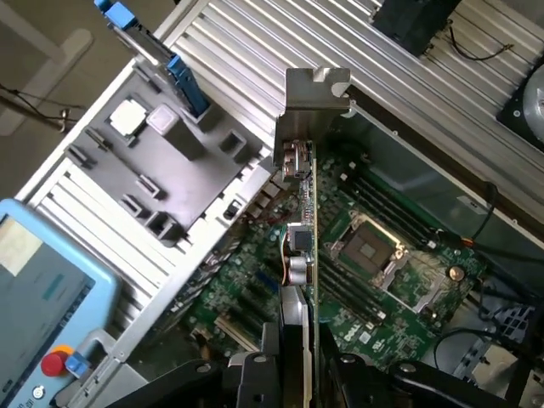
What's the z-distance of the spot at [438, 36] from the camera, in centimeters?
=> About 50.0 cm.
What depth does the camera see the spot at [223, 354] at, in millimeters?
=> About 446 mm.
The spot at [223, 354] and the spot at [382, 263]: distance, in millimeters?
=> About 247 mm.
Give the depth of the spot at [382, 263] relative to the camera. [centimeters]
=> About 45.1 cm.
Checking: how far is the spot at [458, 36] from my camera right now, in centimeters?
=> About 50.3 cm.
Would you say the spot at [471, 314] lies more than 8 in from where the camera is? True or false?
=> True.
